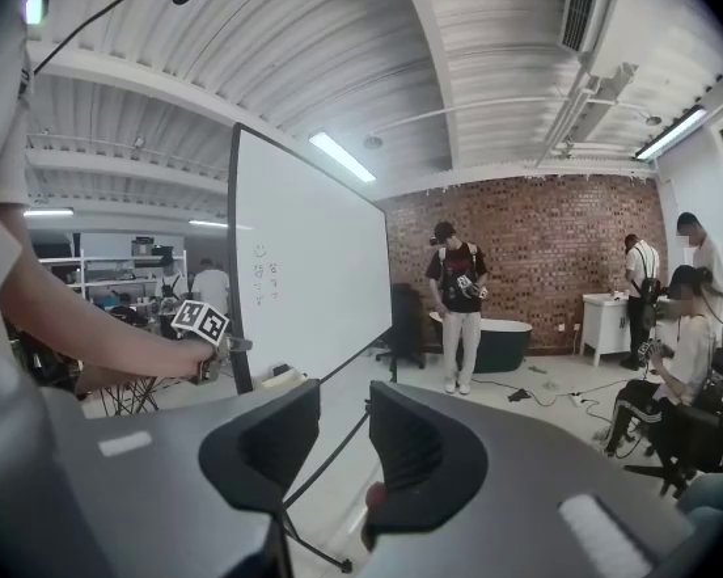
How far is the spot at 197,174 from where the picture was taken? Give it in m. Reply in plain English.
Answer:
1.97 m or so.
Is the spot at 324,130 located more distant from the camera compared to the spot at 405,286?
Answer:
No.
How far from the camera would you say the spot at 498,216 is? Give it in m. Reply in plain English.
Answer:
About 2.22 m from the camera.
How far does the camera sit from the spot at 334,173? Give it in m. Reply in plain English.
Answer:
2.52 m.
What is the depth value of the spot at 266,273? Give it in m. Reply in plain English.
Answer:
0.50 m.
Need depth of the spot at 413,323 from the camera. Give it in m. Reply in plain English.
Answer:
2.53 m from the camera.
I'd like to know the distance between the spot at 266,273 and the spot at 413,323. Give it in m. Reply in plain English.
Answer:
About 2.29 m apart.
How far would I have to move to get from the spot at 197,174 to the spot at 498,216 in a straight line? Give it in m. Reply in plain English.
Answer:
About 3.99 m apart.
